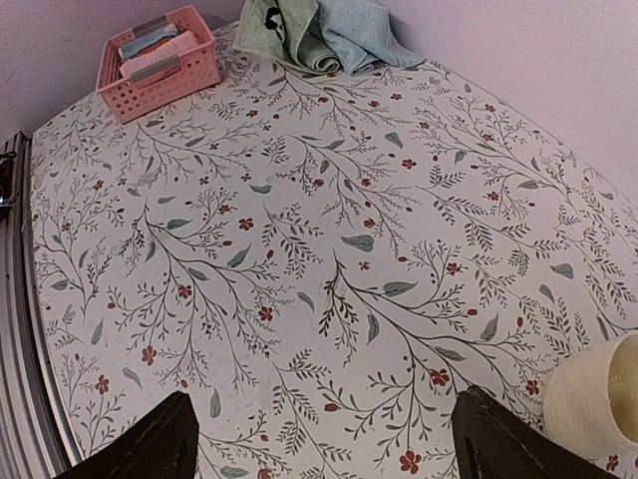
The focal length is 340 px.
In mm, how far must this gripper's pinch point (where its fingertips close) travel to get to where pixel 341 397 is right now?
181

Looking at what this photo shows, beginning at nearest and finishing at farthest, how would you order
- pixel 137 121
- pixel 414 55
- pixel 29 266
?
1. pixel 29 266
2. pixel 137 121
3. pixel 414 55

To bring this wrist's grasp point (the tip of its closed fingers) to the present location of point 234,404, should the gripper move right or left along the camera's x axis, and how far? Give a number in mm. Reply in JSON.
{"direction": "left", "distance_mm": 73}

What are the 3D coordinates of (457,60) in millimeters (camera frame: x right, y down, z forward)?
(227, -293, 481)

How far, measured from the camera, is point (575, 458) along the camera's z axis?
47mm

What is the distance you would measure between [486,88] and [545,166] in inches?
6.78

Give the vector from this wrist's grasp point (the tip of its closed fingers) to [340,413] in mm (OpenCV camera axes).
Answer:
(15, 89, 155)

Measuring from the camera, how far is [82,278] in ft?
1.090

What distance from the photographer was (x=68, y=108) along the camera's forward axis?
56.9cm

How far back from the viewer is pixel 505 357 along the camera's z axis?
0.848 feet

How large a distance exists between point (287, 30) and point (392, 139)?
264mm

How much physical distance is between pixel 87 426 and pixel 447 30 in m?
0.711

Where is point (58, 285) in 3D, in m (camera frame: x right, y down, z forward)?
(-0.322, 0.060, 0.329)

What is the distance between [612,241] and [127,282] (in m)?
0.568

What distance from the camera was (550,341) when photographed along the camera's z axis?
260mm

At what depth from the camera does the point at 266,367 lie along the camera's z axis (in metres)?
0.273

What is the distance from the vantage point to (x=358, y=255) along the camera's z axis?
327 mm

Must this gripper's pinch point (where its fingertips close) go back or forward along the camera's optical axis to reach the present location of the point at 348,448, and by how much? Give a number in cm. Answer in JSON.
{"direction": "forward", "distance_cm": 13.9}

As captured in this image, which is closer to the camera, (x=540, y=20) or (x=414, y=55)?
(x=540, y=20)

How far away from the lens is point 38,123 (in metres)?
0.582

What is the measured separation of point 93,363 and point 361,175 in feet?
1.177

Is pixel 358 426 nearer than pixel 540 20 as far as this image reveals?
Yes

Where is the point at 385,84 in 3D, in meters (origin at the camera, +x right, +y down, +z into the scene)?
(0.100, -0.237, 0.484)

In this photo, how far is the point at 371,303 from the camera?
29.9 cm

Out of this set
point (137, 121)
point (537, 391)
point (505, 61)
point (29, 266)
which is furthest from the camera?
point (137, 121)

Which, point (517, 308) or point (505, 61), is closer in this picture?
point (517, 308)

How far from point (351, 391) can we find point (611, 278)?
31.5 cm
